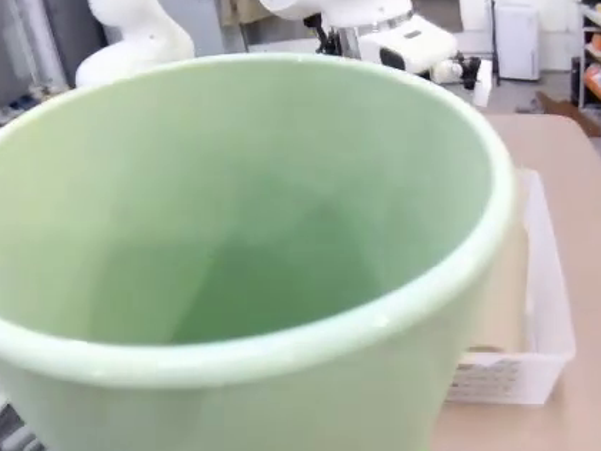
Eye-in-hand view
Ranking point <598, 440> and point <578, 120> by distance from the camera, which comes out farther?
point <578, 120>

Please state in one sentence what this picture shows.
The picture shows a close view of a pale green, cup-like container, with a table, a white plastic bin and white robotic equipment behind it.

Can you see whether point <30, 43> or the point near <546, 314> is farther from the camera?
point <30, 43>

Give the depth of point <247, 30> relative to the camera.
about 3.97 m

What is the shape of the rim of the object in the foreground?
The rim is round.

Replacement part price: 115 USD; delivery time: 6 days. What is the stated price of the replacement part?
The stated price of the replacement part is 115 USD.

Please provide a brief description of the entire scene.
A light green container with an open top dominates the foreground and appears empty. Behind it, a white plastic bin with perforated sides rests on a light-coloured tabletop. White robotic equipment and a somewhat cluttered indoor workspace are visible in the background.

